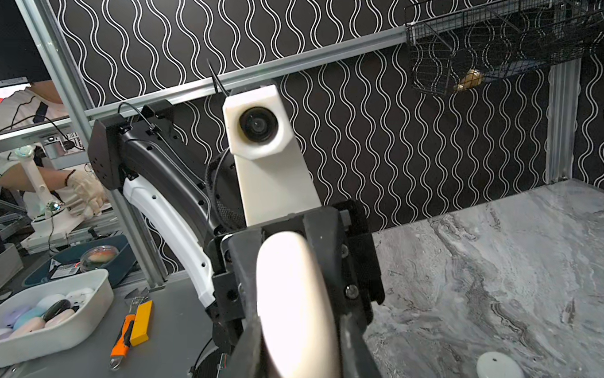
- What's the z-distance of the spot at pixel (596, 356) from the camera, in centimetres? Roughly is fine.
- 38 cm
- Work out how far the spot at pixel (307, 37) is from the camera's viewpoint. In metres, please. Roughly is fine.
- 0.58 m
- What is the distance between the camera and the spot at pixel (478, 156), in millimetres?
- 733 mm
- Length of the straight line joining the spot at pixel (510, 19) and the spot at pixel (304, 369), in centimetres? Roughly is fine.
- 80 cm
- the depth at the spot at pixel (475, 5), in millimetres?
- 601 mm
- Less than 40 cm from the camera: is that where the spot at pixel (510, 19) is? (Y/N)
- N
